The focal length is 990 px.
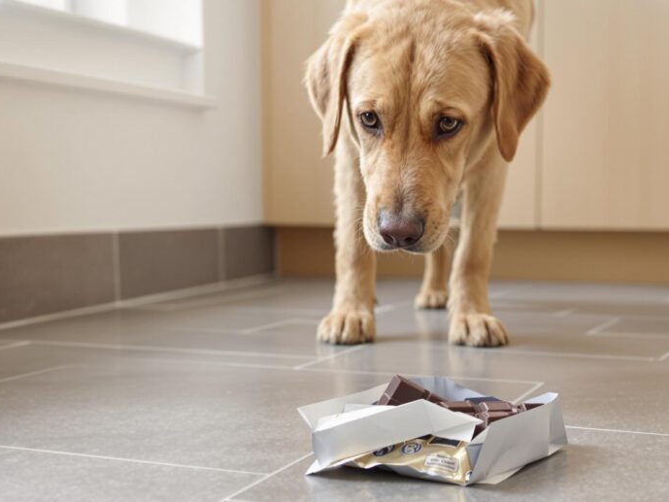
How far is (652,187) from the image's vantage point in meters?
3.76

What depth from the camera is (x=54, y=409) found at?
172cm

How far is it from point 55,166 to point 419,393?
1934 millimetres

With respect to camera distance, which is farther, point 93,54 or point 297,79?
point 297,79

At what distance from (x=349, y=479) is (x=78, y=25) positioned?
7.58 ft

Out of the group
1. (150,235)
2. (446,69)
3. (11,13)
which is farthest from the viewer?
(150,235)

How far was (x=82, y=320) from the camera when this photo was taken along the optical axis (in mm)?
2963

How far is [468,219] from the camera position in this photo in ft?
8.46

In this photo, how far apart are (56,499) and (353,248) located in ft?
4.62

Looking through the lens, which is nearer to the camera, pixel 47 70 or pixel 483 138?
pixel 483 138

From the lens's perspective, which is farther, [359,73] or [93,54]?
[93,54]

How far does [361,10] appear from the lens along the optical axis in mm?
2427

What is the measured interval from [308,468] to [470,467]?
22 cm

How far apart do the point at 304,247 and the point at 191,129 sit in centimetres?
89

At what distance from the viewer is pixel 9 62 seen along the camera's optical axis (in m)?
2.78

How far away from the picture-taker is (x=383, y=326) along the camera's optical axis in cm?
275

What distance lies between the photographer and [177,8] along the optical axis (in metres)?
3.84

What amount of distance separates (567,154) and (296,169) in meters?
1.15

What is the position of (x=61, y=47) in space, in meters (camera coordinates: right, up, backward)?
(-0.84, 0.63, -3.09)

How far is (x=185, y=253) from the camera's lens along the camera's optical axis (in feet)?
12.4

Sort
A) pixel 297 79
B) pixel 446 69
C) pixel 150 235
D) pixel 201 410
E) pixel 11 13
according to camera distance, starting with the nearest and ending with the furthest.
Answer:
pixel 201 410 → pixel 446 69 → pixel 11 13 → pixel 150 235 → pixel 297 79

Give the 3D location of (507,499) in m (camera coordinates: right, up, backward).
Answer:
(0.20, -0.29, -1.17)

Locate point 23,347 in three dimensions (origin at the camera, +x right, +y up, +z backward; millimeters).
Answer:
(-760, -235, -2455)
